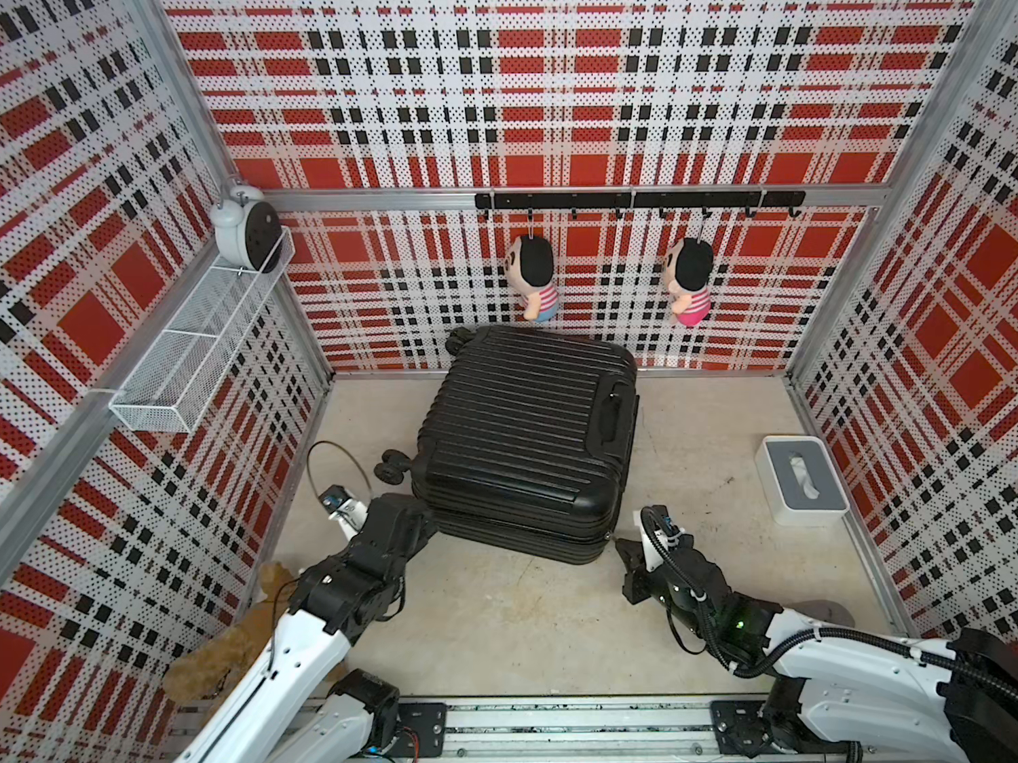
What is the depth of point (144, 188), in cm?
72.0
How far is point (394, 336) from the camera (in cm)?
120.6
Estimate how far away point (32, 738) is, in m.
0.554
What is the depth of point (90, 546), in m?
0.627
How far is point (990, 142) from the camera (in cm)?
74.0
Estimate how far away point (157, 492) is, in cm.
73.4
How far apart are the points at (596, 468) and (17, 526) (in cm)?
69.9
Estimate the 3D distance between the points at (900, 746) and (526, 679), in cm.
49.7
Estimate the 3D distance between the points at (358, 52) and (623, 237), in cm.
54.8
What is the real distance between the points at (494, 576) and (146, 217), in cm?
78.2
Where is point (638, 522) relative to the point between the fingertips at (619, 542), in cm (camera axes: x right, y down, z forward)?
1.7, -5.0, -7.6
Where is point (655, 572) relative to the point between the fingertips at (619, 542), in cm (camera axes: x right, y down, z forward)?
3.6, 1.8, -10.5
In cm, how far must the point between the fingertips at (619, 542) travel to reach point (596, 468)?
13.1
